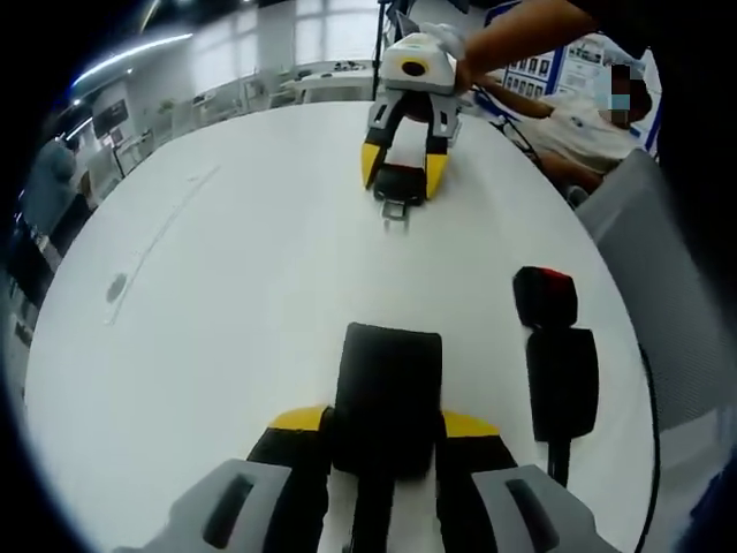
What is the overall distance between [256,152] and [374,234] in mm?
287

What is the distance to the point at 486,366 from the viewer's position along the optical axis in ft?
0.484

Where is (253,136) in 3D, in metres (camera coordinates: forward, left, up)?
(0.366, 0.249, 0.324)

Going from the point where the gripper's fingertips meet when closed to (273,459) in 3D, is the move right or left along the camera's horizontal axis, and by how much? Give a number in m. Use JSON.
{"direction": "left", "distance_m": 0.039}

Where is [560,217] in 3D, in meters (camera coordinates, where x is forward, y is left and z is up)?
(0.270, -0.265, 0.118)

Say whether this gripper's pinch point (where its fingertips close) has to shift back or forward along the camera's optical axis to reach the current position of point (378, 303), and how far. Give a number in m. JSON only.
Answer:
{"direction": "forward", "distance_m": 0.053}

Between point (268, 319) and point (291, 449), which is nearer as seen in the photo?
point (291, 449)

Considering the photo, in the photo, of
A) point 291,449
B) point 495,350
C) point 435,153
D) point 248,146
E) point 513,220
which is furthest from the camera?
point 248,146

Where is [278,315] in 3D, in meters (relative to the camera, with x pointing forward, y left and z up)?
(0.158, 0.068, -0.012)

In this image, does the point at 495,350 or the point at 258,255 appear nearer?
the point at 495,350

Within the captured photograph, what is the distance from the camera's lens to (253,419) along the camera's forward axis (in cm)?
11.8

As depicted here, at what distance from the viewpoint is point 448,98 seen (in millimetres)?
193

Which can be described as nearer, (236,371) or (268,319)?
(236,371)

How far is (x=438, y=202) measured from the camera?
0.802 ft

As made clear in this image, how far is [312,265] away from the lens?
0.183 m

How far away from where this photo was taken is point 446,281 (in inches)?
7.24

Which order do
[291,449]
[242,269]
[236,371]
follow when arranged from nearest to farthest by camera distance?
1. [291,449]
2. [236,371]
3. [242,269]

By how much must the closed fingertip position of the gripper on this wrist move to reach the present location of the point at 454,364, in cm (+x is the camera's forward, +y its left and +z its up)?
(3.2, -4.5, 1.6)

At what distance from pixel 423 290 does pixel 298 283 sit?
0.300 ft

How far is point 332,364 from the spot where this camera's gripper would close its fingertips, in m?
0.045

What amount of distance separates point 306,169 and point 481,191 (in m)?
0.223

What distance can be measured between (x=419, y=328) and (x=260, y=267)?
13.1cm

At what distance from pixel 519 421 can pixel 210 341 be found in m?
0.217

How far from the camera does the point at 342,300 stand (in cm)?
16.8

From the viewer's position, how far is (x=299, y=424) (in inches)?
3.49

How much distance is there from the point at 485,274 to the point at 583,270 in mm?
155

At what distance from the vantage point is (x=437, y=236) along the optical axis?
0.212 metres
